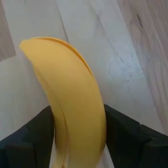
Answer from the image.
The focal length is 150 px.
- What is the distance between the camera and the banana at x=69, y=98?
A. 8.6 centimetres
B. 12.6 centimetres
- A
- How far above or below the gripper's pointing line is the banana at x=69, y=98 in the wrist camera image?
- 1.8 centimetres up.
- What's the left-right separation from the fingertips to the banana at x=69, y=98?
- 0.7 centimetres to the left.
